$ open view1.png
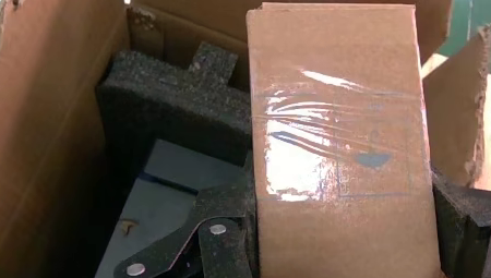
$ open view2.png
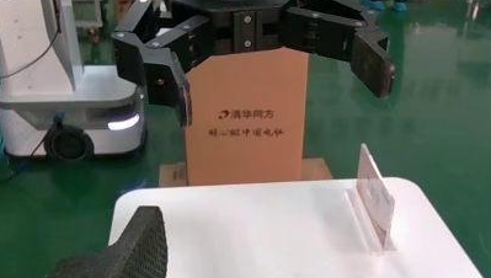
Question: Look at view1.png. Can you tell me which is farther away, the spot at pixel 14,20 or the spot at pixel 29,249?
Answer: the spot at pixel 29,249

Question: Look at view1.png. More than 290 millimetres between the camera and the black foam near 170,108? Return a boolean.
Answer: true

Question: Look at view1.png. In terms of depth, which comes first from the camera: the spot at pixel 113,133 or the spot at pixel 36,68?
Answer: the spot at pixel 36,68

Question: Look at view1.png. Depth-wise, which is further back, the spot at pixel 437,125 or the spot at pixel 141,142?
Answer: the spot at pixel 141,142

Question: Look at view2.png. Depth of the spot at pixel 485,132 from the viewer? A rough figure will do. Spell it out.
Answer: two thousand seven hundred seventeen millimetres

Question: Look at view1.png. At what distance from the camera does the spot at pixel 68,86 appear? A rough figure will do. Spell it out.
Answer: three hundred eighty-eight millimetres

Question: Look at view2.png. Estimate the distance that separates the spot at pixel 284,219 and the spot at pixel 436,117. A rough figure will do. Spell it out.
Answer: two thousand two hundred nine millimetres

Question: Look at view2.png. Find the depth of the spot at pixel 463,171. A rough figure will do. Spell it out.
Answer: two thousand three hundred ninety-four millimetres

